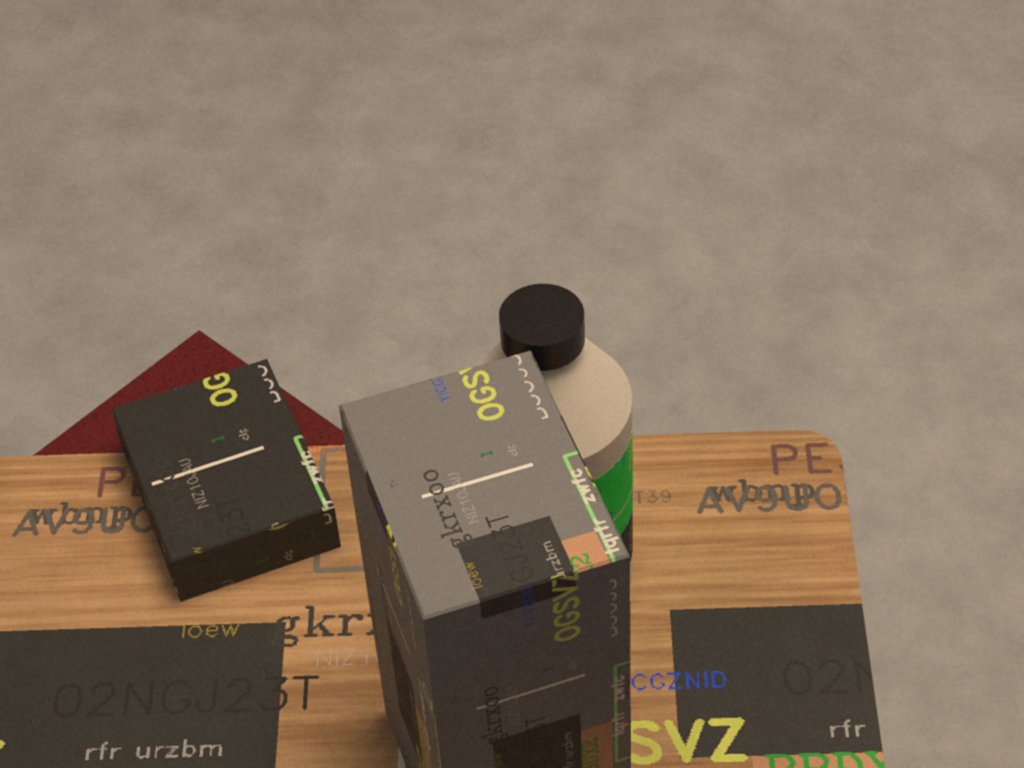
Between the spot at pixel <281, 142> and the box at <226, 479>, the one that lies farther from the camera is the spot at pixel <281, 142>.
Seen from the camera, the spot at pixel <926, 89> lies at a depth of 2.15 m.
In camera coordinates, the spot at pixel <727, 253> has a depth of 2.01 m.
